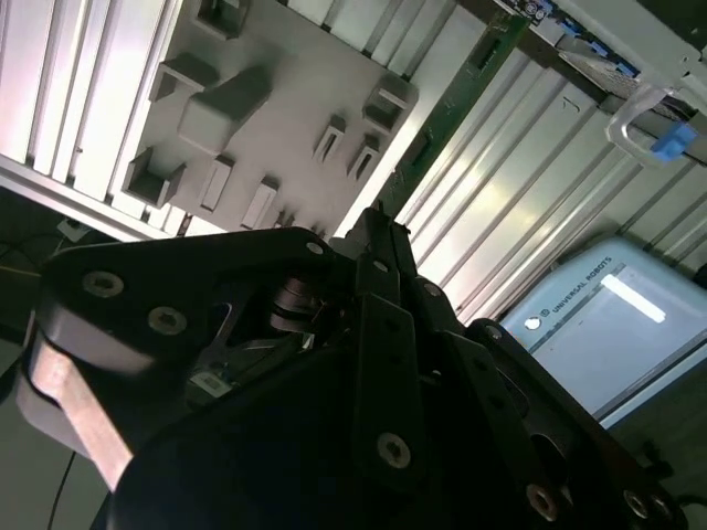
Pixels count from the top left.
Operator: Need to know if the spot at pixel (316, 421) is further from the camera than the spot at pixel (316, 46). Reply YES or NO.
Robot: NO
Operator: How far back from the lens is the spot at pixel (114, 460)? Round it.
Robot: 7 cm
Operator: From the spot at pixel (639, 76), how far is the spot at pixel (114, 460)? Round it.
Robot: 30 cm
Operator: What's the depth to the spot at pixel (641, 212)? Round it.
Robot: 44 cm
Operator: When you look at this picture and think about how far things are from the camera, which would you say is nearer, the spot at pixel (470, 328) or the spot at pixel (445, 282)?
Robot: The spot at pixel (470, 328)
